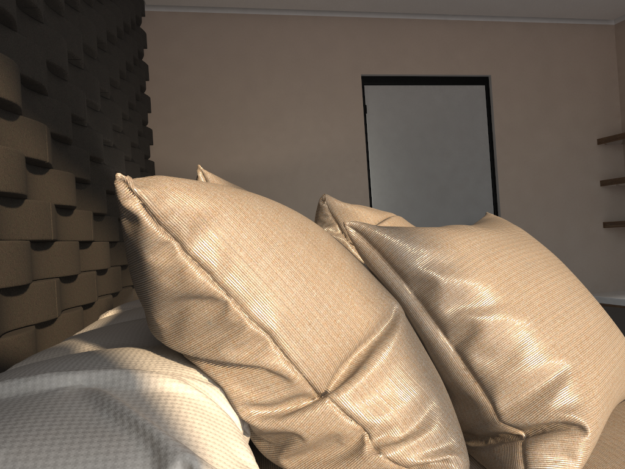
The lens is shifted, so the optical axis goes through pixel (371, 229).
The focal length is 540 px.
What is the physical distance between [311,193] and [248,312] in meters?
3.08

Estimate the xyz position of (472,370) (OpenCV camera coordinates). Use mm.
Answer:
(142, 201, 761)

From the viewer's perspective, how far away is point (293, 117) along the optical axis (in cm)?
368

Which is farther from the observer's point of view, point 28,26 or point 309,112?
point 309,112

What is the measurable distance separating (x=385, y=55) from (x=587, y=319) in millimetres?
3323

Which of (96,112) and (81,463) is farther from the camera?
(96,112)

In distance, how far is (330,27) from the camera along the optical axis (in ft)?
12.3

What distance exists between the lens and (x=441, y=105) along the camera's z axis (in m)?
3.98

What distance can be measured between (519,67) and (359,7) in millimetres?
1310

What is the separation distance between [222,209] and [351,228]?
9.0 inches

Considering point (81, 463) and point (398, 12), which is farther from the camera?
point (398, 12)

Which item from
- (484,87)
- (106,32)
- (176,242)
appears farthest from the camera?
(484,87)

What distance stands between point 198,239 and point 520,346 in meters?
0.46

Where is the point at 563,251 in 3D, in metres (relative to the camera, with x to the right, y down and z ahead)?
(1.47, 0.17, 4.13)

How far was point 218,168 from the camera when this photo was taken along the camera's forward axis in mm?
3557

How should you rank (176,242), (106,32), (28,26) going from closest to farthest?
(176,242) < (28,26) < (106,32)

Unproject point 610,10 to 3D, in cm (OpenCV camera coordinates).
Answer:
(177, -162, 397)

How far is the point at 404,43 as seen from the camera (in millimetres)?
3876

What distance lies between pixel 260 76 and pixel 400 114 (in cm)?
102

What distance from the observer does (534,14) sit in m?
3.97

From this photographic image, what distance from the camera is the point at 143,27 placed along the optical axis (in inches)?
137

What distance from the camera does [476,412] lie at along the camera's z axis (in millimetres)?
765

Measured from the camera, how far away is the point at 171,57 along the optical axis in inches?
138
